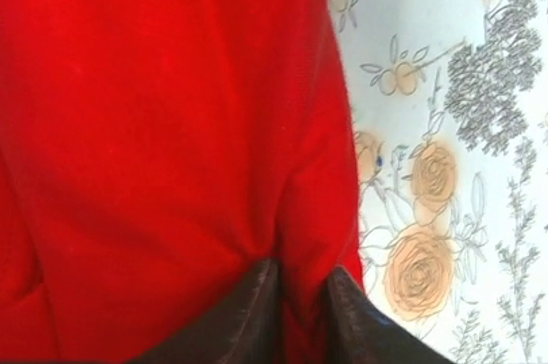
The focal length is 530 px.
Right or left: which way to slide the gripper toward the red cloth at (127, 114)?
left
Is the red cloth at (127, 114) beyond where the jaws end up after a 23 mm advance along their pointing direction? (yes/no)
no
